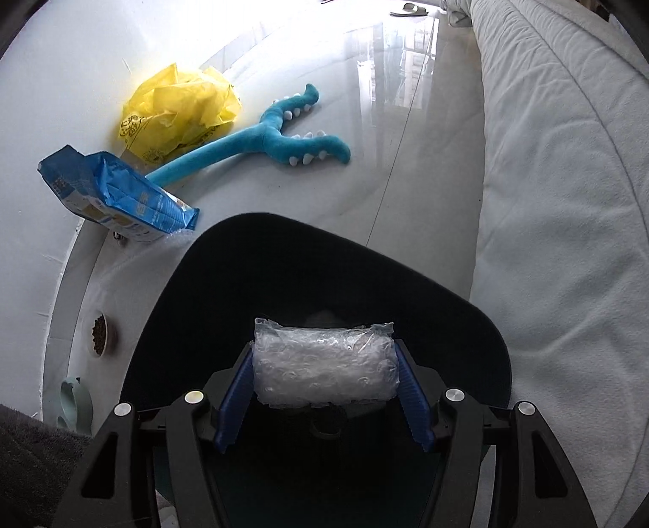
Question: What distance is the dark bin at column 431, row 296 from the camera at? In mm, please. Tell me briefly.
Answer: The range from the camera to the dark bin at column 431, row 296 is 128 mm.

